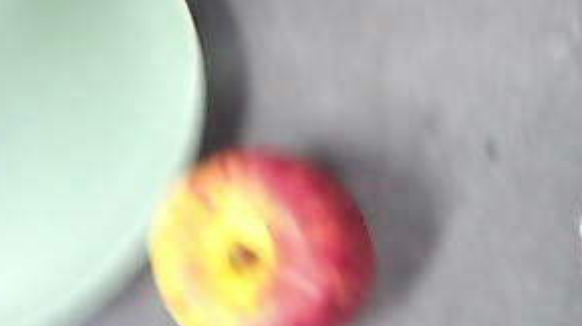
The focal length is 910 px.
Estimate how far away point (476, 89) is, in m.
0.35
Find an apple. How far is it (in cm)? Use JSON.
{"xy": [260, 256], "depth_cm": 28.2}
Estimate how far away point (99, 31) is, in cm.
40.5
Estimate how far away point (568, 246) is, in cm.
31.7
